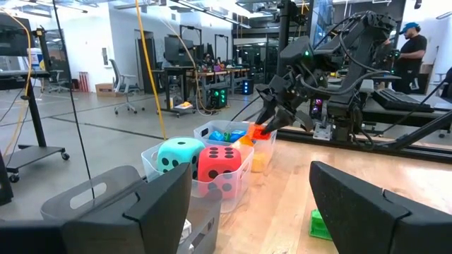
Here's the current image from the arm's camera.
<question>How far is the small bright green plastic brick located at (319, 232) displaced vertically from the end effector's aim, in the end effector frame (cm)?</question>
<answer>Down by 21.2 centimetres.</answer>
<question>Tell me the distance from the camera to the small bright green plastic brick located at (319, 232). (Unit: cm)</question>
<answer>34.8 centimetres.</answer>
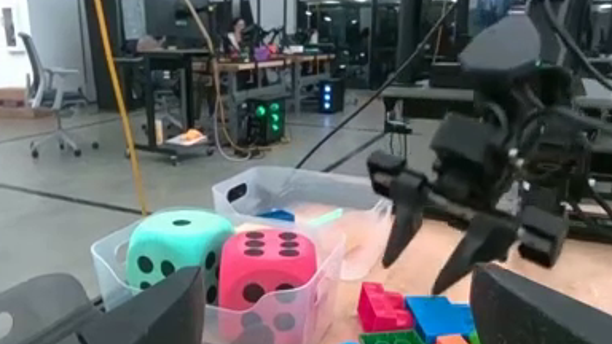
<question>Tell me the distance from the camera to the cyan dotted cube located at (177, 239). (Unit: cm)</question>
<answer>44.0 centimetres.</answer>
